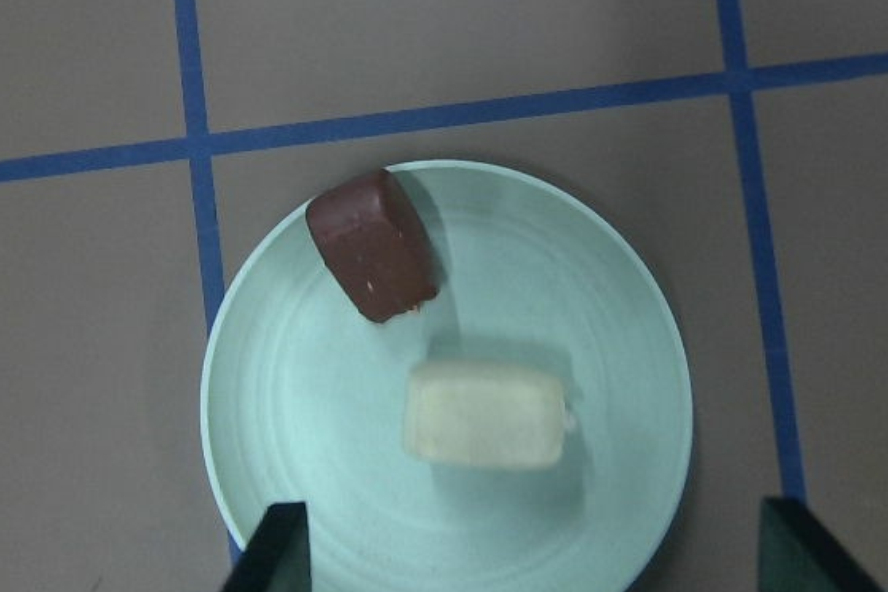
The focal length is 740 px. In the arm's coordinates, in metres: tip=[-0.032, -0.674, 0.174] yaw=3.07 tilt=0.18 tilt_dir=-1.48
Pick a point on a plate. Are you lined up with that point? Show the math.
Plate: at (424, 545)
Spot straight below the gripper: (518, 424)
Gap right in the image: about -0.041 m
Gap up in the image: about -0.058 m
Image right, in the arm's axes = (cos(yaw), sin(yaw)) = (cos(3.07), sin(3.07)) = (-0.997, 0.072)
Image up, in the arm's axes = (-sin(yaw), cos(yaw)) = (-0.072, -0.997)
Move = gap right * image right + gap up * image up = -0.041 * (-0.997, 0.072) + (-0.058) * (-0.072, -0.997) = (0.045, 0.055) m
Target = tip + move = (-0.032, -0.674) + (0.045, 0.055) = (0.013, -0.619) m
Distance to move = sqrt(0.045^2 + 0.055^2) = 0.071 m
Lined up (within 0.02 m)? 0.071 >= 0.02, so no
